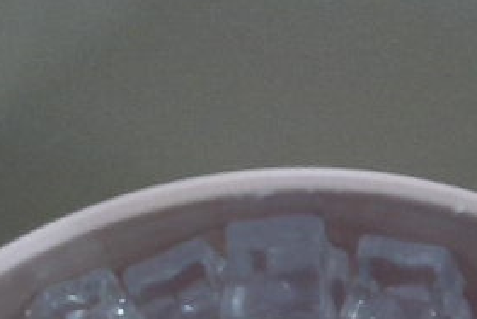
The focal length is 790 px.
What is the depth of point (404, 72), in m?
0.224
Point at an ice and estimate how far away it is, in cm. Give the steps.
Position in the image: (406, 292)
Endpoints: (355, 279), (469, 308)
Size in the image = sqrt((469 - 355)^2 + (308 - 279)^2) = 118 px
True size: about 2.8 cm
Distance = focal length * true size / size in the image = 790 * 2.8 / 118 = 18.7 cm
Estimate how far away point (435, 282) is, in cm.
17.8
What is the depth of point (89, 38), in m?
0.219
